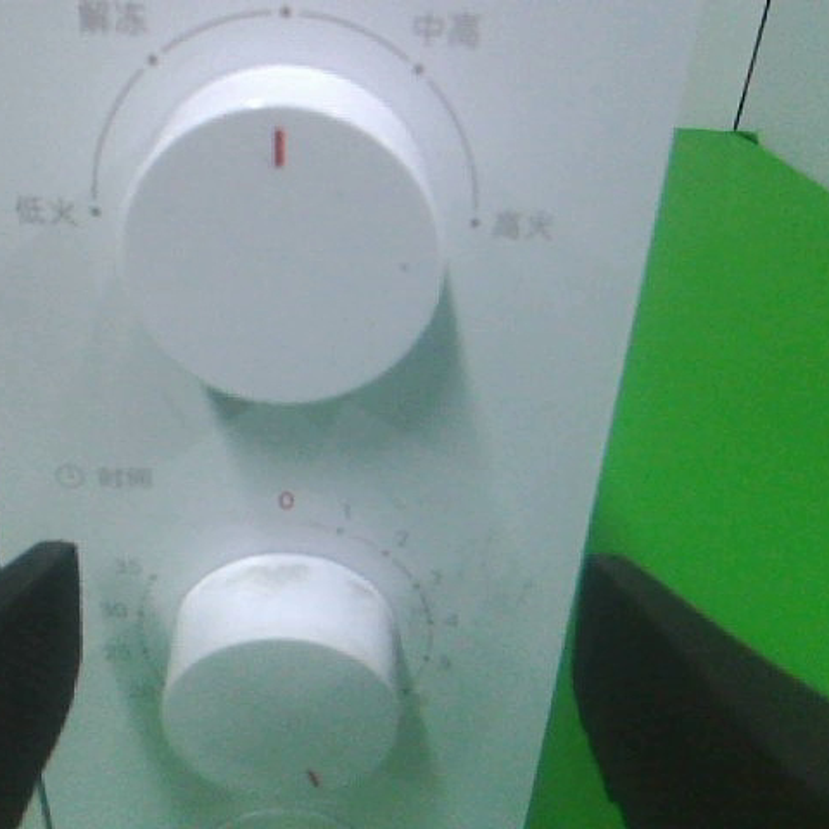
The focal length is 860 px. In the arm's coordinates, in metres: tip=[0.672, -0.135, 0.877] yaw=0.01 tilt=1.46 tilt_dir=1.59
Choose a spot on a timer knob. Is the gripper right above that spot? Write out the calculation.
Timer knob: at (284, 667)
Where the gripper would land: (338, 607)
Gap right in the image ≈ -0.008 m
Gap up in the image ≈ -0.001 m
Image right, in the arm's axes = (cos(yaw), sin(yaw)) = (cos(0.01), sin(0.01)) = (1.000, 0.010)
Image up, in the arm's axes = (-sin(yaw), cos(yaw)) = (-0.010, 1.000)
Move = gap right × image right + gap up × image up = -0.008 × (1.000, 0.010) + (-0.001) × (-0.010, 1.000) = (-0.008, -0.001) m
New position = tip + move = (0.672, -0.135) + (-0.008, -0.001) = (0.664, -0.136) m
Distance to move = √((-0.008)² + (-0.001)²) = 0.008 m
Lined up (within 0.02 m)? 0.008 < 0.02, so yes
